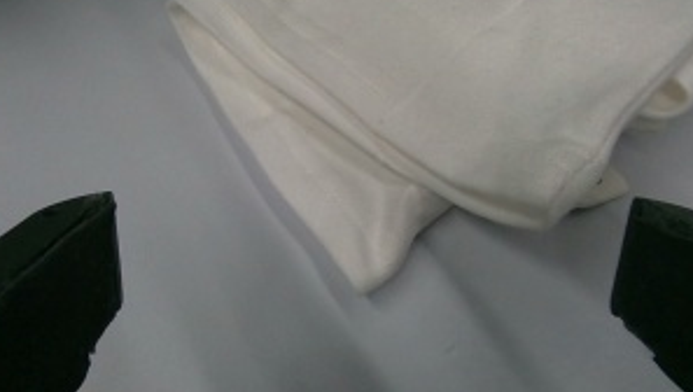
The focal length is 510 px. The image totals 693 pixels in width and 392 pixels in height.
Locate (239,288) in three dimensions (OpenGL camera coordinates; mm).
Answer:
(-30, -26, -142)

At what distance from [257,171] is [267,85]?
0.028 meters

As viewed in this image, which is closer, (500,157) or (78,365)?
(78,365)

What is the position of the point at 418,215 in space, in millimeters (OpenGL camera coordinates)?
(19, -5, -137)

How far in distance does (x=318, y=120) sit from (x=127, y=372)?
3.45 inches

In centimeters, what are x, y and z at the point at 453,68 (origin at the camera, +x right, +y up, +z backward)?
(2.9, 3.5, -14.1)

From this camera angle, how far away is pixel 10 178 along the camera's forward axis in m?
0.168

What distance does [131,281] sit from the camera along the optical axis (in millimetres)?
146

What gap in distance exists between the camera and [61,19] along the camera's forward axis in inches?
7.97

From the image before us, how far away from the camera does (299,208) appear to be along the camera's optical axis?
0.468ft

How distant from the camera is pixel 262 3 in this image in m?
0.162

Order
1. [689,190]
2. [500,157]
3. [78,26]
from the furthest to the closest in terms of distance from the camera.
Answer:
[78,26]
[689,190]
[500,157]

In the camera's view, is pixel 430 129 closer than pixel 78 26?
Yes

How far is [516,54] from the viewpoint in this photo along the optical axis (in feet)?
0.446

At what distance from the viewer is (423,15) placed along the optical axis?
15.1 cm

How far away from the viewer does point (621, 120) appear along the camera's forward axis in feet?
0.363

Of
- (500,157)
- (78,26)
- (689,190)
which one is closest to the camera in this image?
(500,157)

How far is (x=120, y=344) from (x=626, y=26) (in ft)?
0.509

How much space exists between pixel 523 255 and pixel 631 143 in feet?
0.160

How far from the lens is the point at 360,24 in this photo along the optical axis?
0.506ft

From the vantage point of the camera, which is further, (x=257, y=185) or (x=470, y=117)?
(x=257, y=185)

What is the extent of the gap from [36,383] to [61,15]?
19.1cm

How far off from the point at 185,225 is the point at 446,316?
80 millimetres
